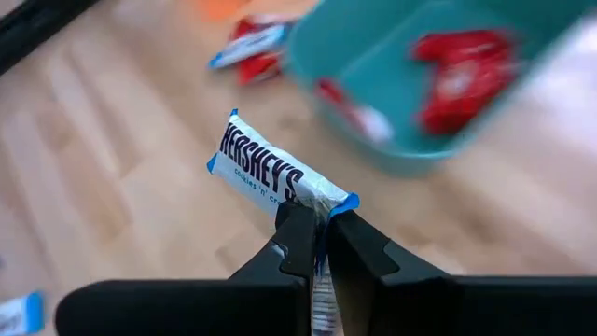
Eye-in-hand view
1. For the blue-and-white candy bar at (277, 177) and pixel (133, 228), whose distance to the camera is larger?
Pixel (133, 228).
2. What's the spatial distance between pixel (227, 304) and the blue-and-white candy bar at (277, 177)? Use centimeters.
7.9 cm.
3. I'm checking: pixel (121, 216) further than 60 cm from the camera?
No.
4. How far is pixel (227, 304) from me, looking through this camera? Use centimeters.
3.5 cm.
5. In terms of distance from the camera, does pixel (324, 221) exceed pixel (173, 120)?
No.
